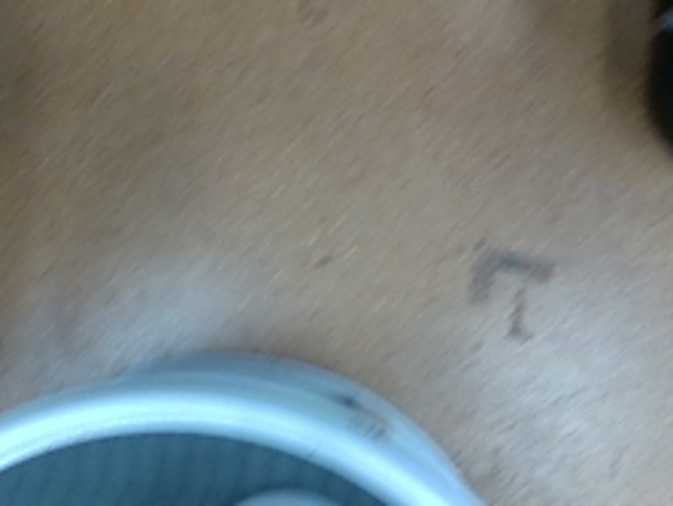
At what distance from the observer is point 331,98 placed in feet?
1.739

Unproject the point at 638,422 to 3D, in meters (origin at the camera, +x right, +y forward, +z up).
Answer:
(0.166, 0.518, -0.093)

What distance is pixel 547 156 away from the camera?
52.8cm

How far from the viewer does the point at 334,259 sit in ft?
1.721

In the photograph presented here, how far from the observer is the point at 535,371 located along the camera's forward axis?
20.48 inches

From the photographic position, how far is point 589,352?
0.521m

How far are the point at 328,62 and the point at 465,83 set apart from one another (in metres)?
0.079

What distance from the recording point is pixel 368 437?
33.6 cm

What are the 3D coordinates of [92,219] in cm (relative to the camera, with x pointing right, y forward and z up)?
(-13.9, 52.6, 1.9)

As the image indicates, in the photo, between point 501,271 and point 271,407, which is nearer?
point 271,407

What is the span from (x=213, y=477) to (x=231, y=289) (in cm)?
19.3

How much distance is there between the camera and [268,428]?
33.5 cm

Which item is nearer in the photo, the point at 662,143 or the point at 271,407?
the point at 271,407

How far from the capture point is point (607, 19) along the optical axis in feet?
1.748

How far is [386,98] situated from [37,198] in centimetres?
20.7

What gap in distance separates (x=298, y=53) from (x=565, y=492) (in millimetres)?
288

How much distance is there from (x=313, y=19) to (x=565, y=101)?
0.151m

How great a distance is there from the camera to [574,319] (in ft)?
1.712

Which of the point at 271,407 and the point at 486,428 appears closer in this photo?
the point at 271,407

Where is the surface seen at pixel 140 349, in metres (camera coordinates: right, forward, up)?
(-0.110, 0.522, -0.055)

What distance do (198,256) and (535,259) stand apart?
19.0 centimetres
